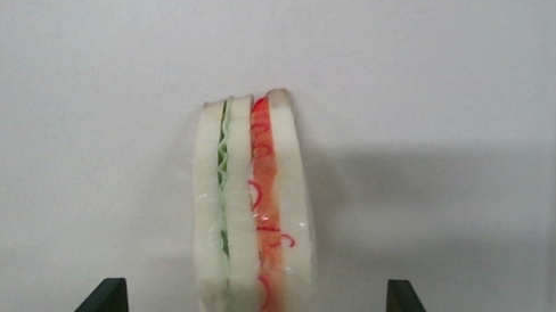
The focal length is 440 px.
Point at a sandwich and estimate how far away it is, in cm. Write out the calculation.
Position in the image: (253, 240)
Edge pixels: (193, 250), (313, 250)
Size in pixels = 313 − 193 = 120 px
True size ≈ 4.9 cm
Depth = focal length × true size / size in pixels = 440 × 4.9 / 120 = 18.0 cm
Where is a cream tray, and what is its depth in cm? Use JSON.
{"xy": [472, 93], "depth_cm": 23.9}
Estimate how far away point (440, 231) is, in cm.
24.9
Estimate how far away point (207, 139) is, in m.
0.22
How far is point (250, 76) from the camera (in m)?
0.23
